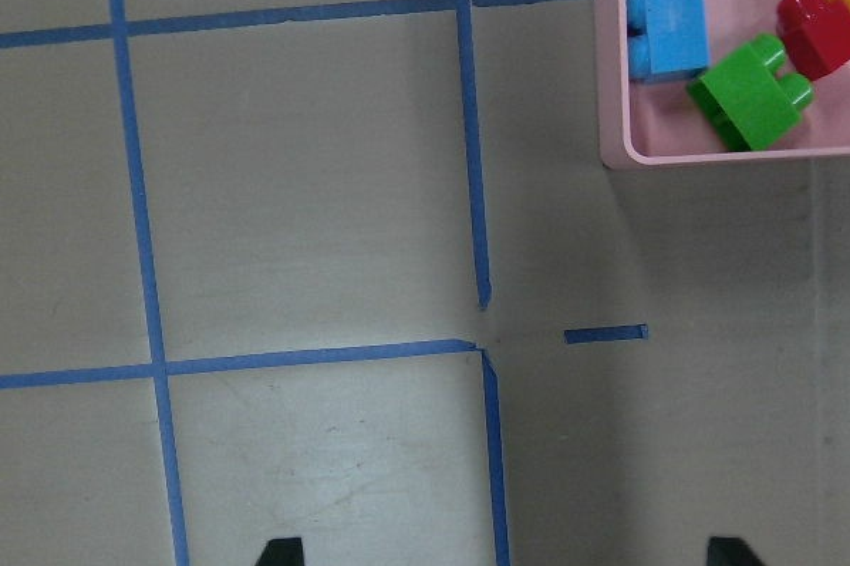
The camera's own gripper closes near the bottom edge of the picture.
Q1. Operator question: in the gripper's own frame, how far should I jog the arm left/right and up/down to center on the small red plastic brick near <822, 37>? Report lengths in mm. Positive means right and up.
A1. [220, 203]

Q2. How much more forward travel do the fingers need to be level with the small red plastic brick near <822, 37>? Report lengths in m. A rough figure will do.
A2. 0.29

